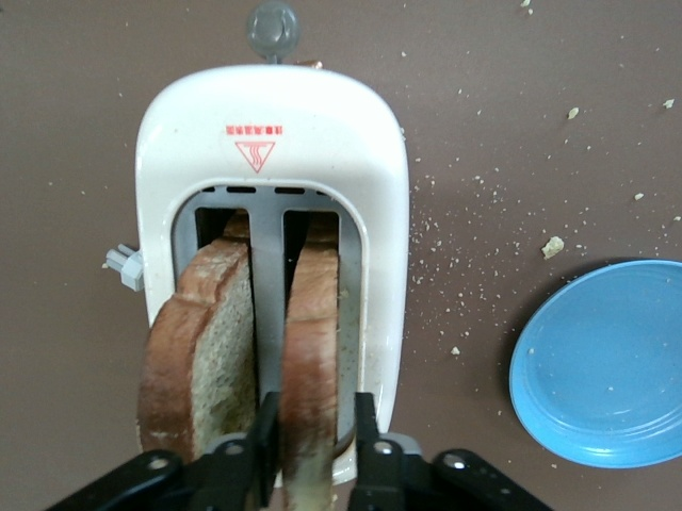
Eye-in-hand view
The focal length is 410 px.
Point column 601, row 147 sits 31.7 centimetres from the camera.
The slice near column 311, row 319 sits 14.3 centimetres from the camera.
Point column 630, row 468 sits 40.1 centimetres from the camera.
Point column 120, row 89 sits 32.6 centimetres from the camera.
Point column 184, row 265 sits 19.6 centimetres from the camera.
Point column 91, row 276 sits 37.5 centimetres from the camera.
